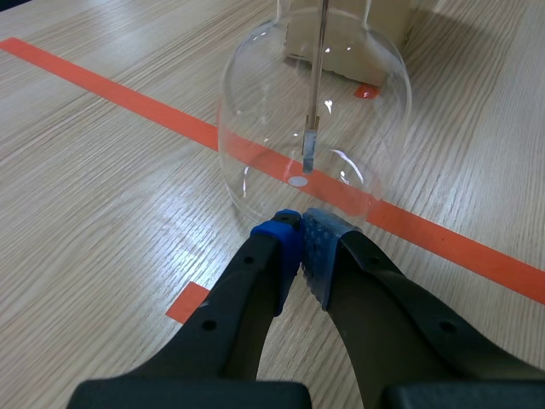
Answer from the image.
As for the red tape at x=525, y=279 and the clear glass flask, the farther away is the clear glass flask.
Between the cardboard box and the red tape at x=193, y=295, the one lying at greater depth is the cardboard box.
